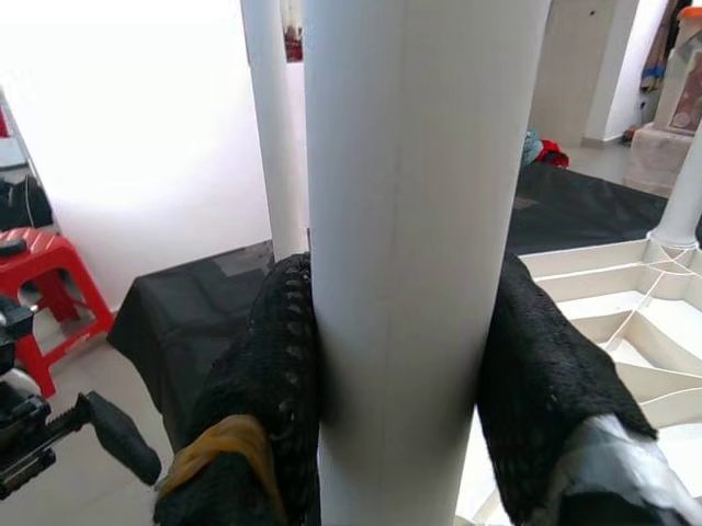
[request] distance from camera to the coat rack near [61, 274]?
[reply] Not in this picture
[request] The tube near [417, 252] — depth?
[reply] About 5.8 cm
[request] Can you see whether the surface at [684, 367] or the surface at [348, 430] is farther from the camera?
[reply] The surface at [684, 367]
[request] For this image, determine the depth of the surface at [487, 351].
[reply] About 7.4 cm
